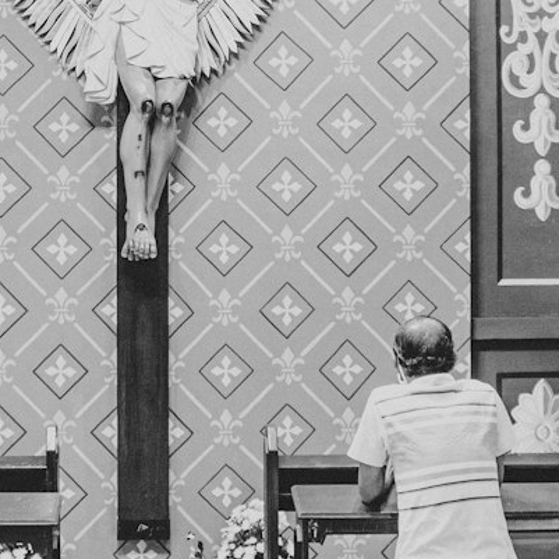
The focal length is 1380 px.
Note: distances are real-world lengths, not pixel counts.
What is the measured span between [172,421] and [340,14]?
1.81 m

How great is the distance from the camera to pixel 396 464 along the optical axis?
3.23 m

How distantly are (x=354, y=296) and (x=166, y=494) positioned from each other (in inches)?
43.5

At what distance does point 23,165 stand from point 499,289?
2.03m

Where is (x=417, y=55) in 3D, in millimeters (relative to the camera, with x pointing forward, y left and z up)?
(5709, -563, 923)

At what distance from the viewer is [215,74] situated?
5.63m

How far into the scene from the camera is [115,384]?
5600 mm

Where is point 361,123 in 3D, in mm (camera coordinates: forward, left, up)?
(5694, -335, 642)

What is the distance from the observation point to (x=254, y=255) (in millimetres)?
5659

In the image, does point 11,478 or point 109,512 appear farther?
point 109,512

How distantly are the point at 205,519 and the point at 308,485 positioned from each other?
165 cm

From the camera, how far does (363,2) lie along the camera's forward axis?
5.69 meters

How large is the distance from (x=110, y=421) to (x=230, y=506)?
595 mm

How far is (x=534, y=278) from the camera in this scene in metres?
5.83

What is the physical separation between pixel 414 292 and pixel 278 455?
178 cm

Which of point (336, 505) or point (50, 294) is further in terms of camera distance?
point (50, 294)

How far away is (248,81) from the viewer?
18.5 ft

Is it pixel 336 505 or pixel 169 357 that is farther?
pixel 169 357

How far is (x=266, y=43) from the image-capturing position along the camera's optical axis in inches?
223

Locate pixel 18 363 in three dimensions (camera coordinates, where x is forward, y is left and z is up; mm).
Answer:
(5549, 1058, -340)

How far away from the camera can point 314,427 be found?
18.6 feet
